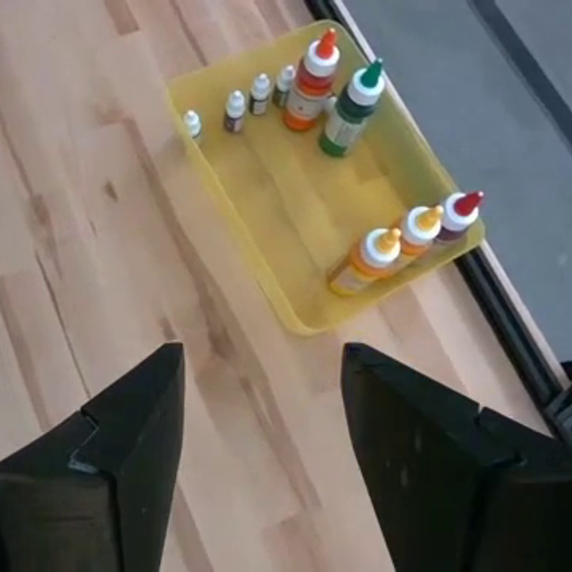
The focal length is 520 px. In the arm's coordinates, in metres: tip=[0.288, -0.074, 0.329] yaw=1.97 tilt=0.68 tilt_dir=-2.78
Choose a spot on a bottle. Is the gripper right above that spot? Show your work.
Bottle: at (356, 105)
Going straight down, the gripper lands at: (223, 432)
Error right in the image ≈ 0.112 m
Error up in the image ≈ 0.268 m
Image right, in the arm's axes = (cos(yaw), sin(yaw)) = (cos(1.97), sin(1.97)) = (-0.389, 0.921)
Image up, in the arm's axes = (-sin(yaw), cos(yaw)) = (-0.921, -0.389)
Move = error right * image right + error up * image up = 0.112 * (-0.389, 0.921) + 0.268 * (-0.921, -0.389) = (-0.290, -0.001) m
Target = tip + move = (0.288, -0.074) + (-0.290, -0.001) = (-0.002, -0.075) m
Distance to move = sqrt((-0.290)^2 + (-0.001)^2) = 0.290 m
Lined up (within 0.02 m)? 0.290 >= 0.02, so no
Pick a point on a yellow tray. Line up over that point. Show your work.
Yellow tray: at (302, 199)
Going straight down, the gripper lands at: (223, 432)
Error right in the image ≈ 0.077 m
Error up in the image ≈ 0.218 m
Image right, in the arm's axes = (cos(yaw), sin(yaw)) = (cos(1.97), sin(1.97)) = (-0.389, 0.921)
Image up, in the arm's axes = (-sin(yaw), cos(yaw)) = (-0.921, -0.389)
Move = error right * image right + error up * image up = 0.077 * (-0.389, 0.921) + 0.218 * (-0.921, -0.389) = (-0.231, -0.014) m
Target = tip + move = (0.288, -0.074) + (-0.231, -0.014) = (0.057, -0.088) m
Distance to move = sqrt((-0.231)^2 + (-0.014)^2) = 0.231 m
Already lined up (within 0.02 m)? 0.231 >= 0.02, so no
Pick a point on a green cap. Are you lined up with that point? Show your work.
Green cap: at (374, 72)
Going straight down, the gripper lands at: (223, 432)
Error right in the image ≈ 0.120 m
Error up in the image ≈ 0.279 m
Image right, in the arm's axes = (cos(yaw), sin(yaw)) = (cos(1.97), sin(1.97)) = (-0.389, 0.921)
Image up, in the arm's axes = (-sin(yaw), cos(yaw)) = (-0.921, -0.389)
Move = error right * image right + error up * image up = 0.120 * (-0.389, 0.921) + 0.279 * (-0.921, -0.389) = (-0.304, 0.002) m
Target = tip + move = (0.288, -0.074) + (-0.304, 0.002) = (-0.016, -0.072) m
Distance to move = sqrt((-0.304)^2 + 0.002^2) = 0.304 m
Lined up (within 0.02 m)? 0.304 >= 0.02, so no
